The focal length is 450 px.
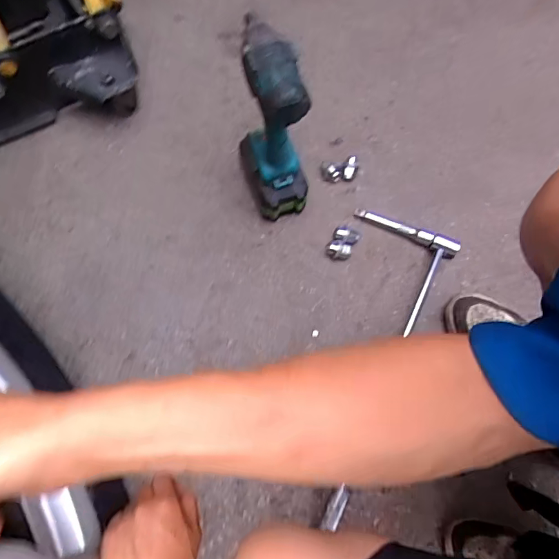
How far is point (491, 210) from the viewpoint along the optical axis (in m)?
0.737

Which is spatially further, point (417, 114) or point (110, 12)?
point (417, 114)

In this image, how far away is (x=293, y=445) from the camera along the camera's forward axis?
23.4cm

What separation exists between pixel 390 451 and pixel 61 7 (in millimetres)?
838

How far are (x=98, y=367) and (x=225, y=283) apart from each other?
0.218 m

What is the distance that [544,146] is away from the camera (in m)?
0.794

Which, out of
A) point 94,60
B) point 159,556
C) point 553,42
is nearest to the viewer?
point 159,556

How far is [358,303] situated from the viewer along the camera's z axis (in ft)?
2.268

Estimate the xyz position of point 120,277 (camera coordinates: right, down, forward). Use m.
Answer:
(-0.248, -0.004, 0.698)

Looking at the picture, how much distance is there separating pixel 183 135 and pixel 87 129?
6.43 inches

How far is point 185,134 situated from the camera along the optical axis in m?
0.794

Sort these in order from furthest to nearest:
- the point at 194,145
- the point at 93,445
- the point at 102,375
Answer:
the point at 194,145 → the point at 102,375 → the point at 93,445

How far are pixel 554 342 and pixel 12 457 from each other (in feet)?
0.866

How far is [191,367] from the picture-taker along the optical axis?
0.658 meters

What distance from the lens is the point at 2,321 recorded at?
18.21 inches

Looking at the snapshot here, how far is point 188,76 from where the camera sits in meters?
0.756

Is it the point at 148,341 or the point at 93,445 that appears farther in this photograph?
the point at 148,341

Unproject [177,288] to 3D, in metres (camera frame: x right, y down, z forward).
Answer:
(-0.155, 0.013, 0.684)

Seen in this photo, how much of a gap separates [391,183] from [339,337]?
28.5 cm

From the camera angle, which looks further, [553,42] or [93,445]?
[553,42]

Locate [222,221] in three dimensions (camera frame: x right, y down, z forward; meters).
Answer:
(-0.091, -0.092, 0.718)

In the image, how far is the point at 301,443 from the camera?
0.234 meters

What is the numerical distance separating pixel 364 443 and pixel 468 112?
74.2 cm
